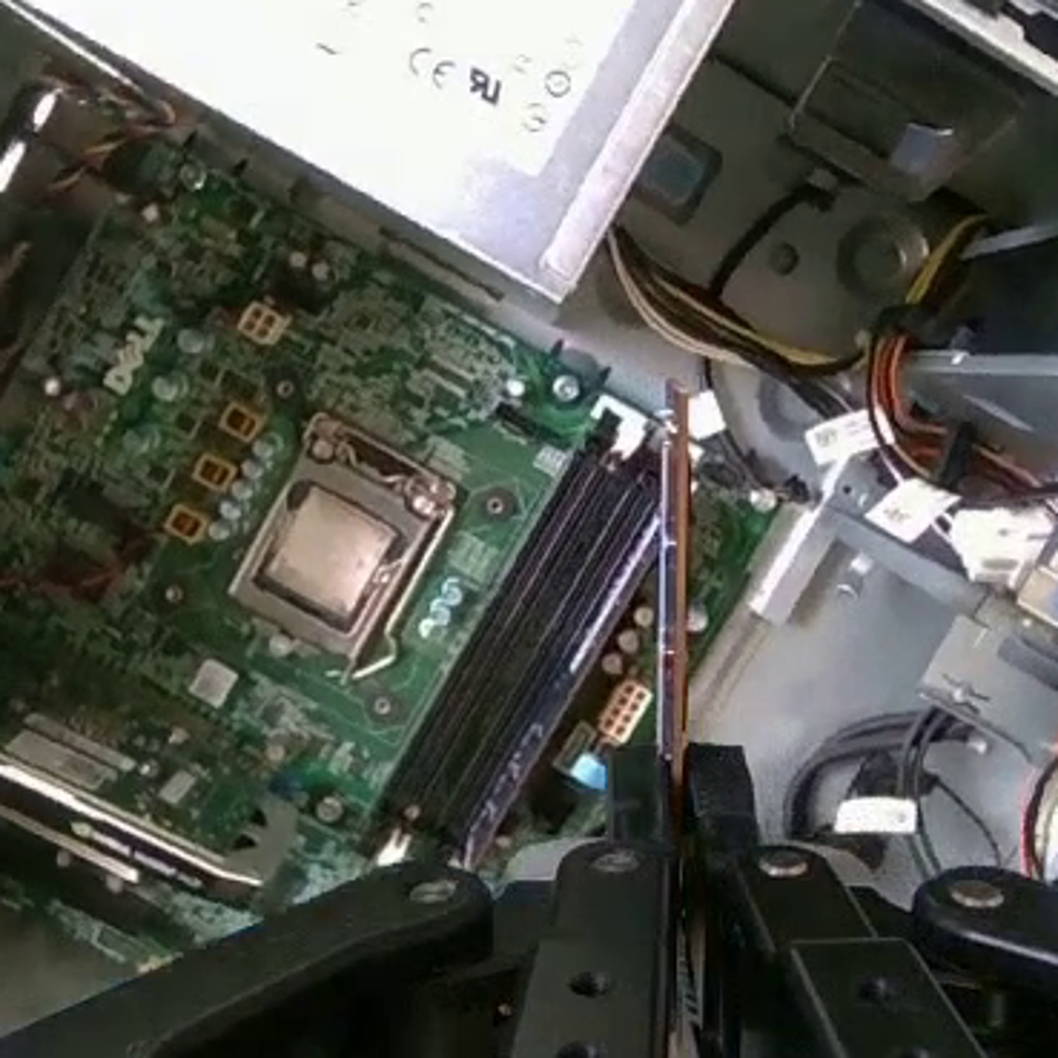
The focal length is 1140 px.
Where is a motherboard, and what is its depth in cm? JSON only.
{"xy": [250, 503], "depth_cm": 35.8}
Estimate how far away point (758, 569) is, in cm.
37.7
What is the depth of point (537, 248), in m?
0.21
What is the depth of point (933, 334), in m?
0.30
